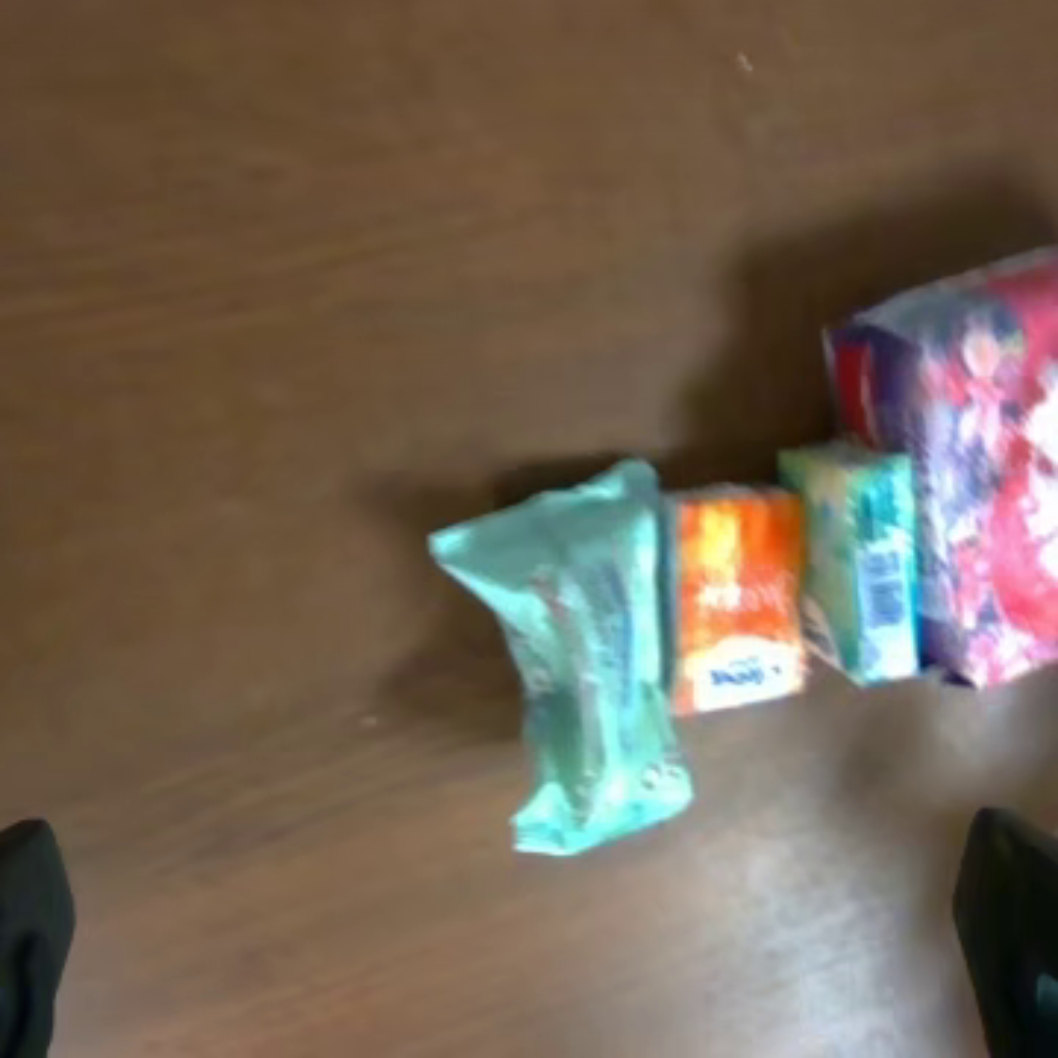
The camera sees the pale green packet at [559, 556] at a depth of 30.3 cm.
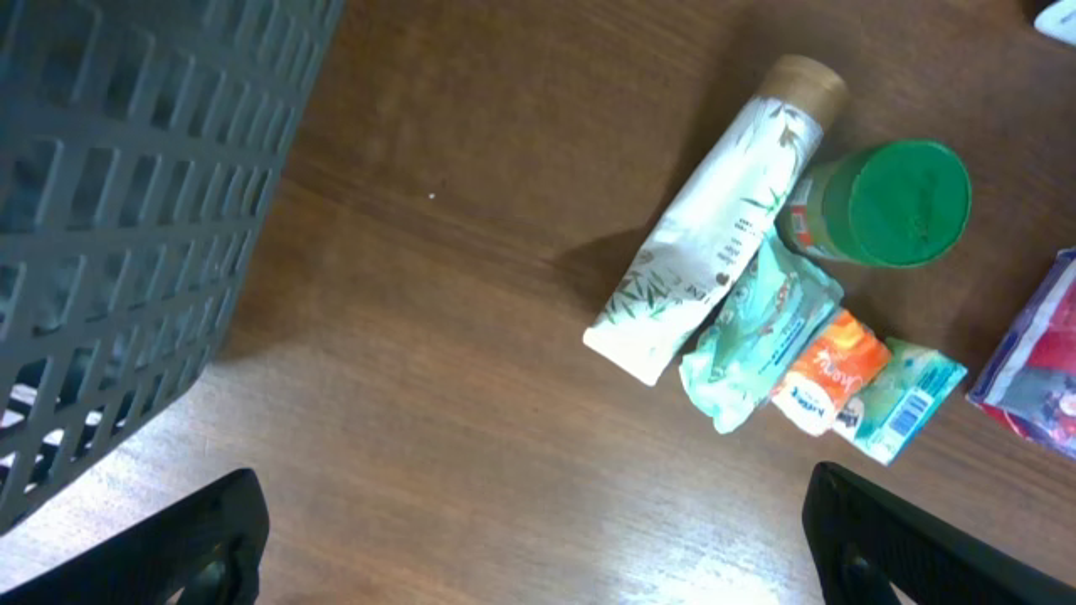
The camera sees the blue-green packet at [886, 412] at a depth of 33.4 cm.
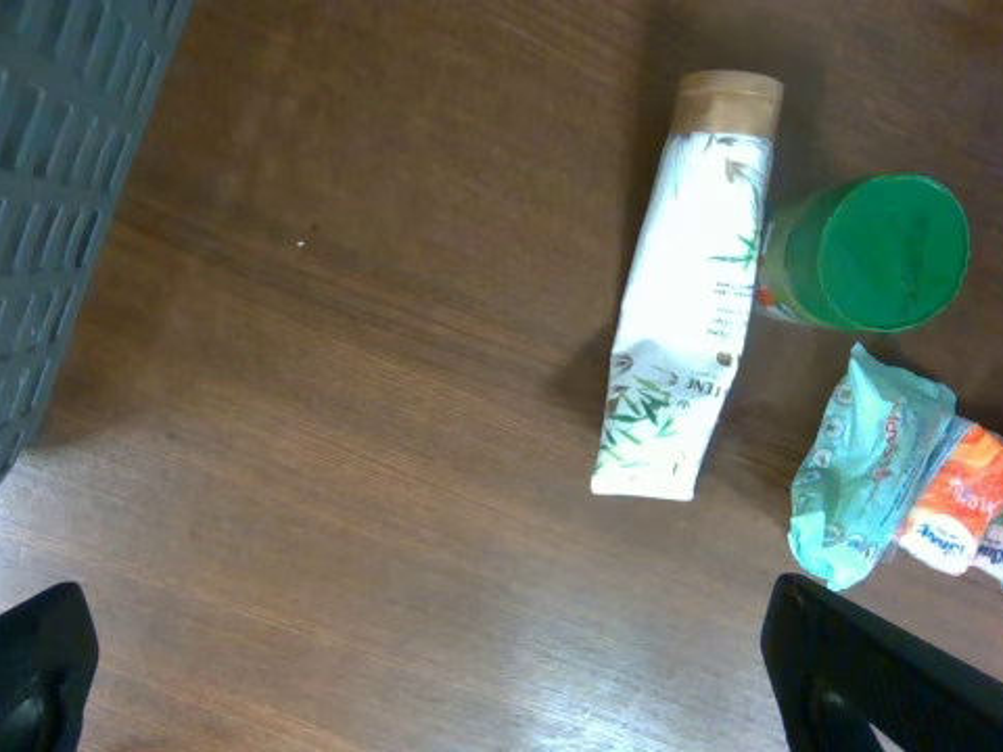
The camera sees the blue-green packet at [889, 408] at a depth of 33.6 cm.
